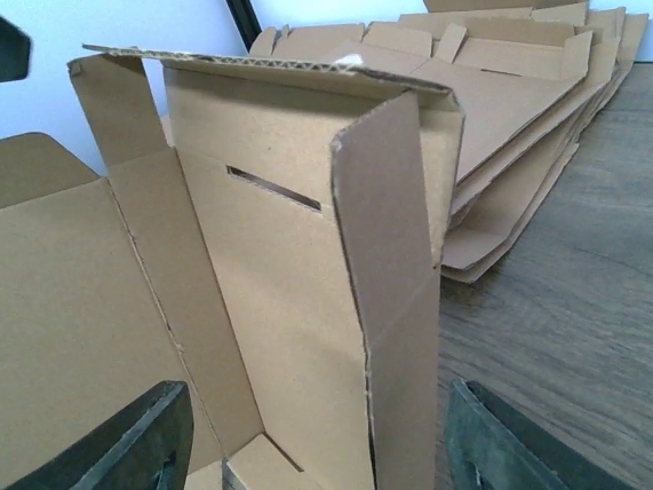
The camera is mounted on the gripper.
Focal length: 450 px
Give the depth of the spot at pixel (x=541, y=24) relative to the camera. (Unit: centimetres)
about 43.5 centimetres
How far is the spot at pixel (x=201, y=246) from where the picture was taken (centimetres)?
about 20.3 centimetres
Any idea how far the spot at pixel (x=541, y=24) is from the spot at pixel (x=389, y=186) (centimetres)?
about 44.9 centimetres
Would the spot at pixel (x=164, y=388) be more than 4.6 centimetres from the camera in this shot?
yes
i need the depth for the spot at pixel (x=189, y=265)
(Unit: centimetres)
about 20.5 centimetres
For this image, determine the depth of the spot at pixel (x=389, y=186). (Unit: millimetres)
about 84 millimetres
